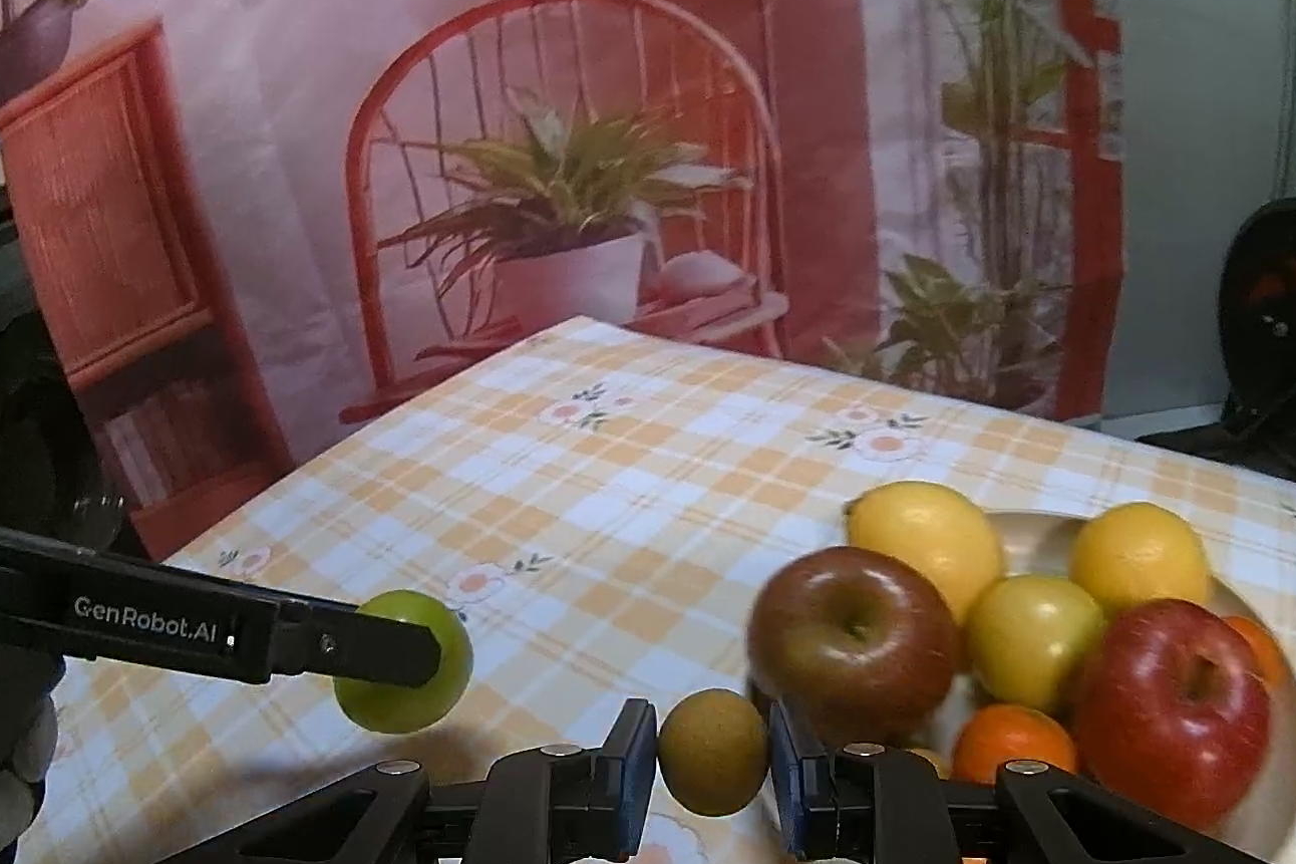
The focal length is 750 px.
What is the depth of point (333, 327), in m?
0.606
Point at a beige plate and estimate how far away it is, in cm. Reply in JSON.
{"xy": [1034, 540], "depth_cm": 28.7}
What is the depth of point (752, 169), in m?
0.660
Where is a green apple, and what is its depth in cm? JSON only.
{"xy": [382, 707], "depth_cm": 20.9}
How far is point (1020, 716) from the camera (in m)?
0.196
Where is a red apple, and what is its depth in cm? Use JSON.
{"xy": [1174, 702], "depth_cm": 16.7}
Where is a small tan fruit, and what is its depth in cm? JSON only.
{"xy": [710, 740], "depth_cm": 13.1}
